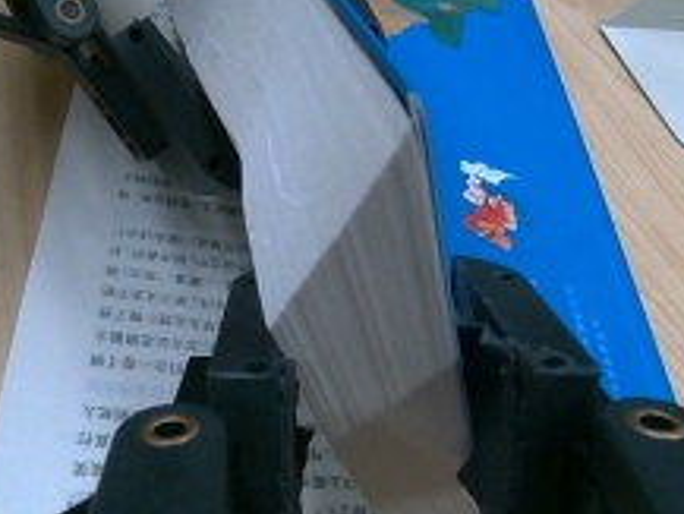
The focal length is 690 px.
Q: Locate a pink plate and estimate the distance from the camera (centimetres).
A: can't see any pink plate
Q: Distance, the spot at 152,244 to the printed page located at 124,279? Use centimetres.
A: 1.5 centimetres
